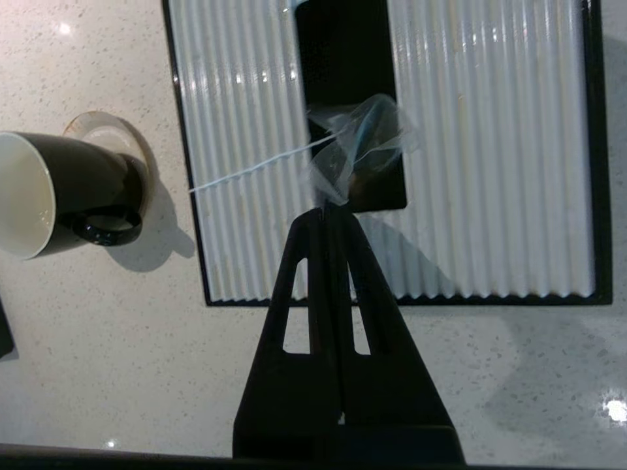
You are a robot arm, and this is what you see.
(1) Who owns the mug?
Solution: The photo can't show who owns the mug.
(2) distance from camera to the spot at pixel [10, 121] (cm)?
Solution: around 41.3 cm
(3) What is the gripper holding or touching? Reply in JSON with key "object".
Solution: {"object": "crumpled translucent item with a white string"}
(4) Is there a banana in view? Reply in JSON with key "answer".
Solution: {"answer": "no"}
